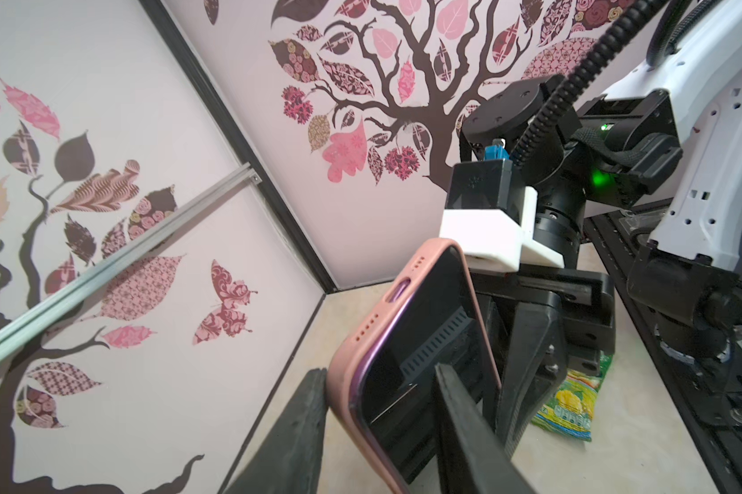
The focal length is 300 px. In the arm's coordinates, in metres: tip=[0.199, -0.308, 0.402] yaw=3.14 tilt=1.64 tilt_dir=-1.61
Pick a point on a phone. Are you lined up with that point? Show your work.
Phone: pixel (430, 353)
Going straight down, the gripper lands at: (373, 387)
Error right in the picture: about 0.018 m
Error up in the picture: about 0.014 m
Picture right, in the arm's axes = (cos(yaw), sin(yaw)) = (cos(3.14), sin(3.14)) = (-1.000, 0.002)
Picture up, in the arm's axes = (-sin(yaw), cos(yaw)) = (-0.002, -1.000)
Move = error right * picture right + error up * picture up = 0.018 * (-1.000, 0.002) + 0.014 * (-0.002, -1.000) = (-0.018, -0.014) m
New position = tip + move = (0.199, -0.308) + (-0.018, -0.014) = (0.181, -0.322) m
Distance to move = sqrt((-0.018)^2 + (-0.014)^2) = 0.023 m
Lined up (within 0.02 m)? 0.023 >= 0.02, so no
